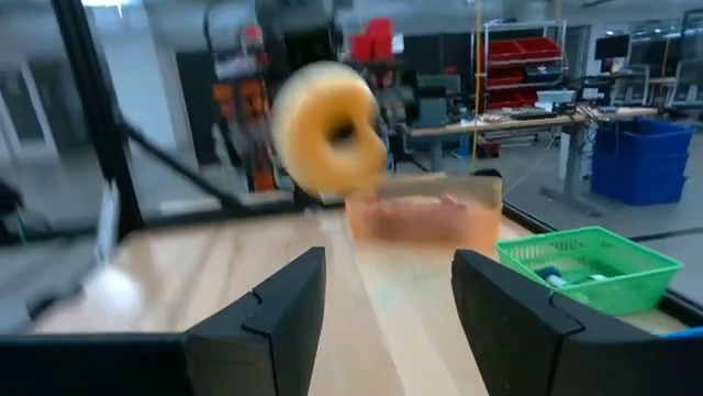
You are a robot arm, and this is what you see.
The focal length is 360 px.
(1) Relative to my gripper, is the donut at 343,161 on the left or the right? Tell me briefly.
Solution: Pretty sure it's left.
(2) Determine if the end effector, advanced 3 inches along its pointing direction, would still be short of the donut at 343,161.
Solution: Yep.
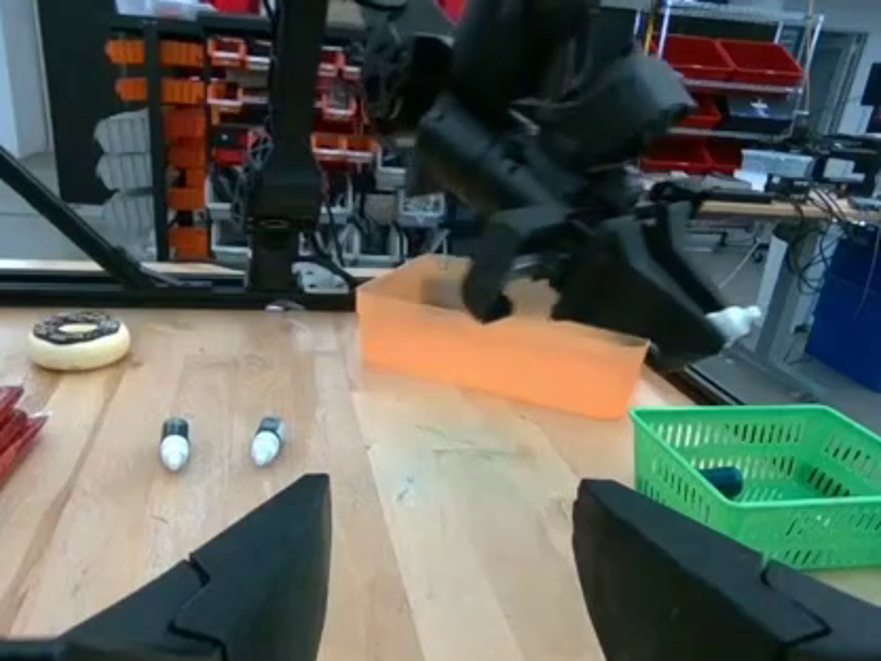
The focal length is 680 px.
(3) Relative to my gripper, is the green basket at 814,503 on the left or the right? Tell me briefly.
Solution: Pretty sure it's right.
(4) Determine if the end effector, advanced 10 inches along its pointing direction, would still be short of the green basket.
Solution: Nope.
